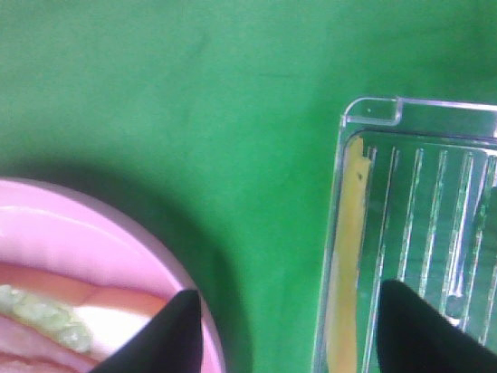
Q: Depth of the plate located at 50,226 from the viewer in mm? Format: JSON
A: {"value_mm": 232}
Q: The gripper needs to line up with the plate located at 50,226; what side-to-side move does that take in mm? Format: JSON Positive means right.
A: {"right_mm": -116}
